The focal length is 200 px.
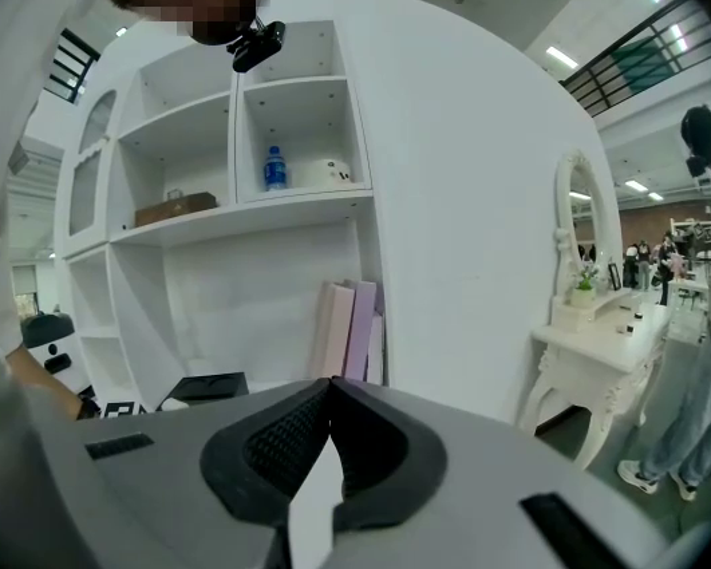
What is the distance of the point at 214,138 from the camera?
0.457 m

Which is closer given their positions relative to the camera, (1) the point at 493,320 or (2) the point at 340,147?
(2) the point at 340,147

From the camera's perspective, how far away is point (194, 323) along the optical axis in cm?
58.5

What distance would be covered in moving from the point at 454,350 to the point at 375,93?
974 mm

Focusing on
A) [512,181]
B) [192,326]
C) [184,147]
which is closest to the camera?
[184,147]

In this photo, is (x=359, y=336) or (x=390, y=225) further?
(x=390, y=225)

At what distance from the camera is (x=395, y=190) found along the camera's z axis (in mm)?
609

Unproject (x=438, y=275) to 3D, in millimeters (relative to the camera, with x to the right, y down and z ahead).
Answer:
(276, -30, 654)

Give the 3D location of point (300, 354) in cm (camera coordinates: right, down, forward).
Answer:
(-17.8, 23.2, 63.5)

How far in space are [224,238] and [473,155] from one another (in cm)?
94.0

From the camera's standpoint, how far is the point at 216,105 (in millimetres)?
332

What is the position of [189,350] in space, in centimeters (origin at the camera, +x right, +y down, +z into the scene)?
(-60.5, 25.1, 58.7)

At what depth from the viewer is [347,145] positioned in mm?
481

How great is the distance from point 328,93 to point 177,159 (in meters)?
0.575

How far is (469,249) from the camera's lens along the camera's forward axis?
0.659 metres

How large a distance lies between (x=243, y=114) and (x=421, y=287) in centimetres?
69.3

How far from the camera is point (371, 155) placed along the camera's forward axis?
38.4cm

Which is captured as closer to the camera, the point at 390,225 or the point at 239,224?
the point at 239,224

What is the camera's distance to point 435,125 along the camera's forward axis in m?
0.600

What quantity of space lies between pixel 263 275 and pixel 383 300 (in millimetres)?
409

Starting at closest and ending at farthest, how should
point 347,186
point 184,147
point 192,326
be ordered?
point 347,186
point 184,147
point 192,326

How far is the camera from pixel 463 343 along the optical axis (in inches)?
27.27

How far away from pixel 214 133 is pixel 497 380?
1.377m
